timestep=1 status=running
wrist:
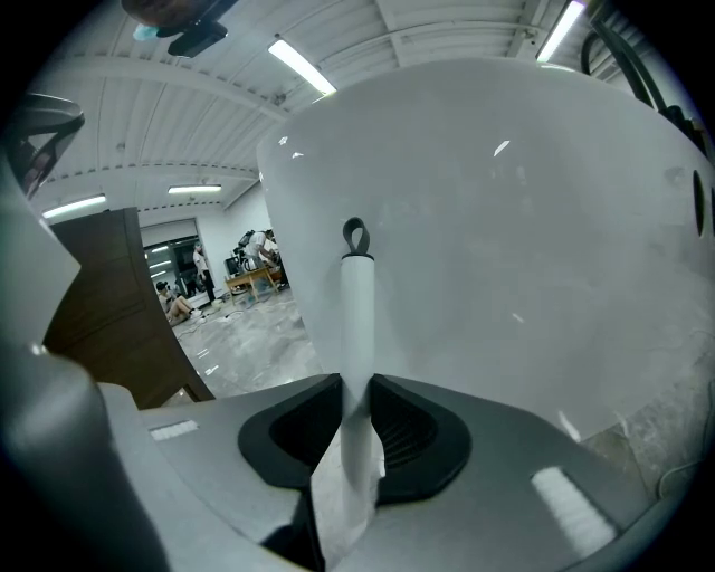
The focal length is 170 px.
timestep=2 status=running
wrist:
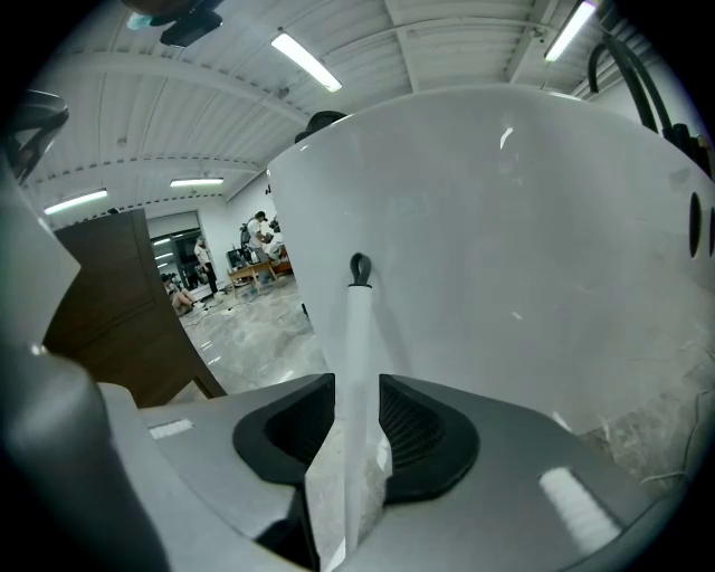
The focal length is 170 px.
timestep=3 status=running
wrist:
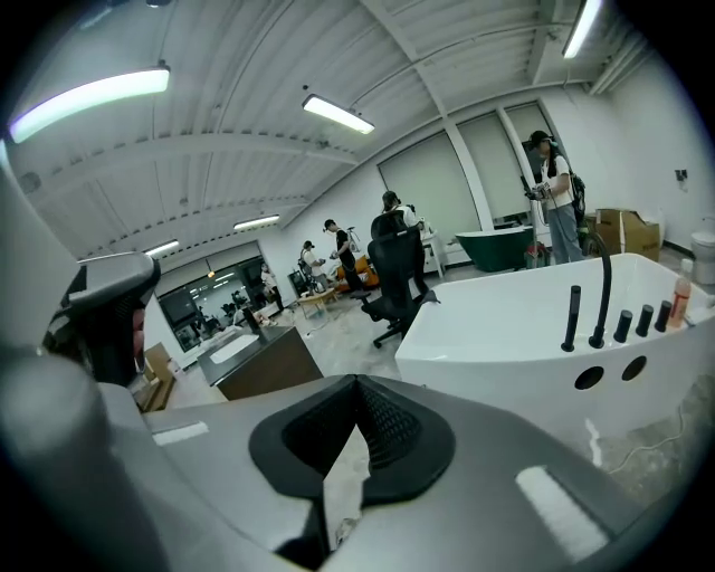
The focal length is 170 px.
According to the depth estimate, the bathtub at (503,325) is 0.70 meters from the camera.
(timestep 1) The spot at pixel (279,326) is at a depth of 1.09 meters.
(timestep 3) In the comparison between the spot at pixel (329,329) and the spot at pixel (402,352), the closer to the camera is the spot at pixel (402,352).
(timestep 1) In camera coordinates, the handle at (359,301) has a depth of 0.10 meters.
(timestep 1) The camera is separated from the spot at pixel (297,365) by 0.63 meters.
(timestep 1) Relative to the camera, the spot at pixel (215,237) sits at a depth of 3.53 meters.
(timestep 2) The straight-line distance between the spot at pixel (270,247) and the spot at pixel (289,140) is 2.43 meters.
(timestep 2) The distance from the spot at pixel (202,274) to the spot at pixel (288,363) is 4.52 meters.
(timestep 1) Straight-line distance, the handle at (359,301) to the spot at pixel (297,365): 0.67 meters.
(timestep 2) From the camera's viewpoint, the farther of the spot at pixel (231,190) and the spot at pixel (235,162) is the spot at pixel (231,190).
